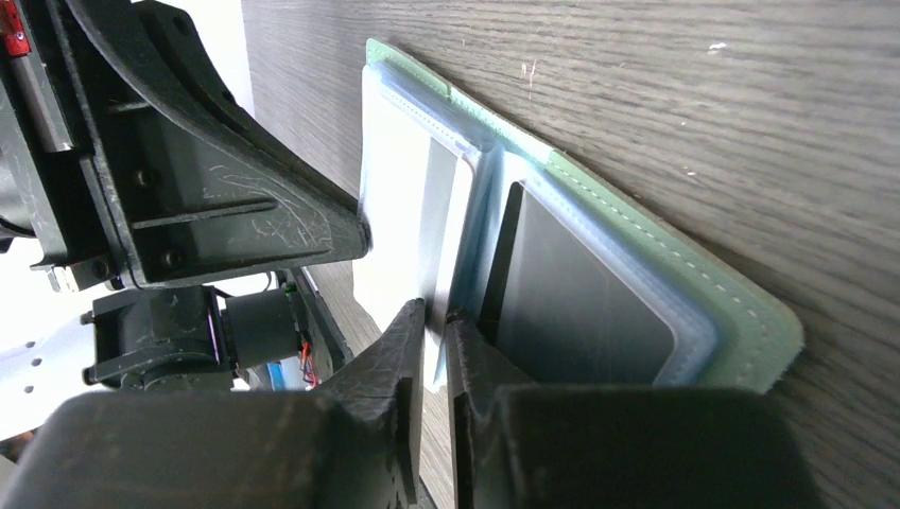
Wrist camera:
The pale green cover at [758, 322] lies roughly 0.096 m from the fingertips.
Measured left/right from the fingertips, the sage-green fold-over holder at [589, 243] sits 0.032 m right.
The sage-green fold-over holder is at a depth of 0.091 m.
